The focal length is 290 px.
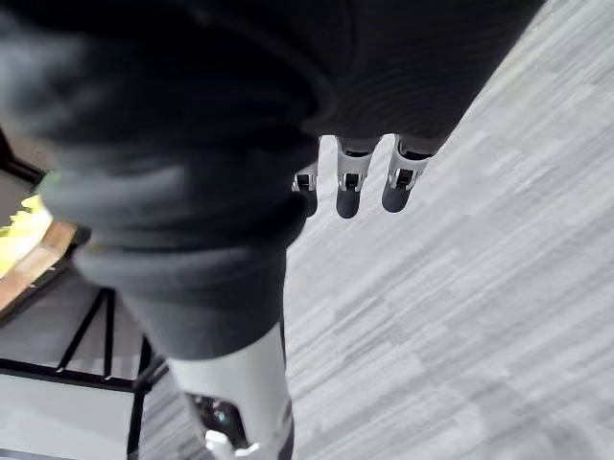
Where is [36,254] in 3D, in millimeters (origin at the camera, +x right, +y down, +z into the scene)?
(-703, 35, 771)

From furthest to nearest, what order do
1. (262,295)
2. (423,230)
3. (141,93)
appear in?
(423,230)
(262,295)
(141,93)

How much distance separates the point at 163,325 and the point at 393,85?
0.083 m

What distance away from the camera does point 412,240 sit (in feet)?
2.338

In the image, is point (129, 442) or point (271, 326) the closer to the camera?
point (271, 326)

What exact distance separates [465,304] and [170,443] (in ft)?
3.434

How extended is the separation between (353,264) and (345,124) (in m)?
0.731

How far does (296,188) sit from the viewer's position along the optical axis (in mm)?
182

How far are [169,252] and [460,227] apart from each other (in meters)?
0.699

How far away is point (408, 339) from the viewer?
620 millimetres

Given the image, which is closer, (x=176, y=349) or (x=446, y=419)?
(x=176, y=349)

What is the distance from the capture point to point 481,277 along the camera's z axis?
57.4 cm

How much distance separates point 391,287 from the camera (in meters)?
0.700

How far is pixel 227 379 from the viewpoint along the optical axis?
0.083 metres

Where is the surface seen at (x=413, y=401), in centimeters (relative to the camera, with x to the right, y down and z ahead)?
(22.0, 31.0, 56.1)

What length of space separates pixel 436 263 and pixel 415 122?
0.632 meters

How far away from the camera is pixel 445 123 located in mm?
85

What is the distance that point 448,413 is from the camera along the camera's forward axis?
1.684 feet

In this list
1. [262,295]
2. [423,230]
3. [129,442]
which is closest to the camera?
[262,295]

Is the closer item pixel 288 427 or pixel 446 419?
pixel 288 427

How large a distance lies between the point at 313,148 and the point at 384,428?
66.5 centimetres

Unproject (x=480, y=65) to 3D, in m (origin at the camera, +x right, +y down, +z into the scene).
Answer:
(0.045, -0.044, 0.072)

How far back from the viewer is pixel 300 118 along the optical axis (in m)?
0.063
